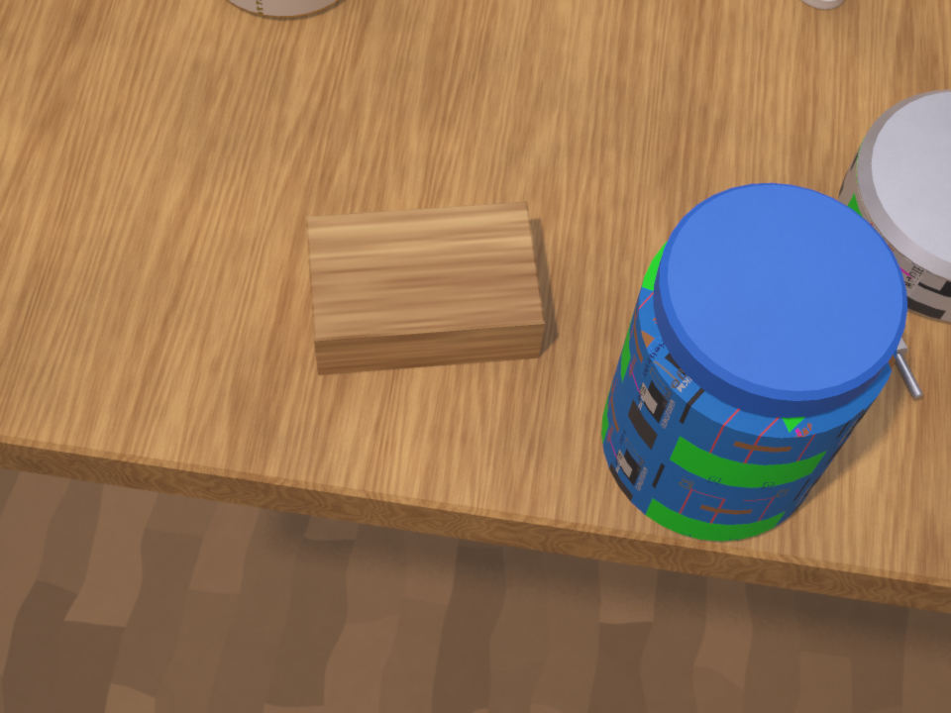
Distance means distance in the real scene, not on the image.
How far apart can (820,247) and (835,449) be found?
0.210ft

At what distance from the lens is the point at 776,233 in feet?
1.33

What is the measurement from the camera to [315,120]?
0.55 metres

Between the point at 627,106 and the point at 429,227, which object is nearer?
the point at 429,227

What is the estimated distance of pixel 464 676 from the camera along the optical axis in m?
1.39

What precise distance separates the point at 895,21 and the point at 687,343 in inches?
10.45

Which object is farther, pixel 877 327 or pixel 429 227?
pixel 429 227

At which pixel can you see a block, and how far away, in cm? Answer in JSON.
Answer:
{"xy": [424, 287], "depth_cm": 49.0}

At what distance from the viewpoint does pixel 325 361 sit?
0.49 m

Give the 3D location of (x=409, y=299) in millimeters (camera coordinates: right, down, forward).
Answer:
(-22, -19, 488)

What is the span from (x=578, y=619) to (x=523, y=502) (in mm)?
957

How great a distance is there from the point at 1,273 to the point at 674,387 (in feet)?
0.84

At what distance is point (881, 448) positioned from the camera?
50.2 centimetres

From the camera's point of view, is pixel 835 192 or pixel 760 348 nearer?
pixel 760 348

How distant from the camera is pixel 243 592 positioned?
1.41 metres

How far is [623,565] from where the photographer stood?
4.733ft

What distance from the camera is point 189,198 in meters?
0.53

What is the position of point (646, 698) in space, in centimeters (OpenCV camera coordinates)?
(16.5, 33.1, 138.4)
